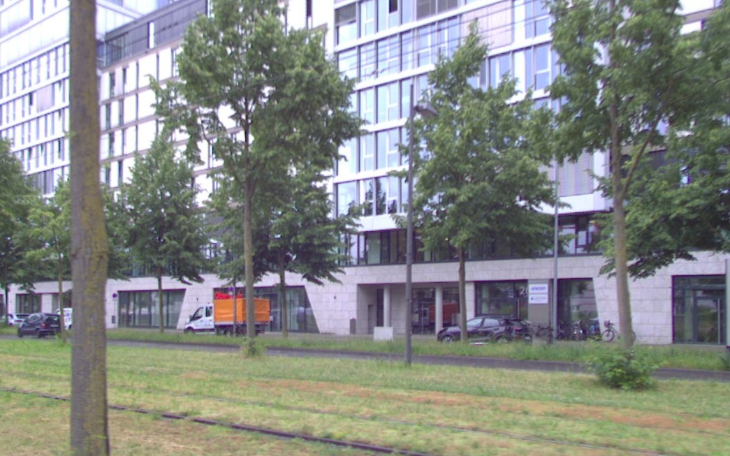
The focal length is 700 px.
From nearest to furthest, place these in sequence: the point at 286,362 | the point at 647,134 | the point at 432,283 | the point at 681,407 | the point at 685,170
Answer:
the point at 681,407 → the point at 647,134 → the point at 286,362 → the point at 685,170 → the point at 432,283

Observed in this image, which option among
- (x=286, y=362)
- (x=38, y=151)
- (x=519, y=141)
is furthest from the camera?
(x=38, y=151)

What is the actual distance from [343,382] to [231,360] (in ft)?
21.6

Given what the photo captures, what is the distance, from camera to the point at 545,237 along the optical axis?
27.2 m

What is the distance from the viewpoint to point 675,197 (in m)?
23.3

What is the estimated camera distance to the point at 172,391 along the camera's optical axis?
10.7 m

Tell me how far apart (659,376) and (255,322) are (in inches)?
1166

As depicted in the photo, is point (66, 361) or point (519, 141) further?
point (519, 141)

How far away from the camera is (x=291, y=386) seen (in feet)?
39.1

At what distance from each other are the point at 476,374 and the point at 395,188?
30.6 m

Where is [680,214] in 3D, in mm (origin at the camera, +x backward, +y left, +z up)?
(-22997, -9923, 380)

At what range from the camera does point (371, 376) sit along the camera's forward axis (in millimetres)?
13726

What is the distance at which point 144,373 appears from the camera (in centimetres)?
1335

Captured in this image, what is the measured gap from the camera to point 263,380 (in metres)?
12.5

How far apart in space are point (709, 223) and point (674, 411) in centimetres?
1852

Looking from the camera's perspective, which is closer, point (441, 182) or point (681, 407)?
point (681, 407)

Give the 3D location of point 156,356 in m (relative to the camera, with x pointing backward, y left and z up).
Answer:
(-19.34, 5.97, -3.56)

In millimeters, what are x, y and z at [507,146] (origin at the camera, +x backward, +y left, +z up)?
(-27676, -5417, 2981)

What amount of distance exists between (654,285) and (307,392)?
30539mm

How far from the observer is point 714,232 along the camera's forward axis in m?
24.7

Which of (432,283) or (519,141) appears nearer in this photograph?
(519,141)

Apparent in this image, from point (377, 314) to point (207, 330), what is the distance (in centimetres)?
1484

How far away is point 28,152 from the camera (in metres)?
74.0
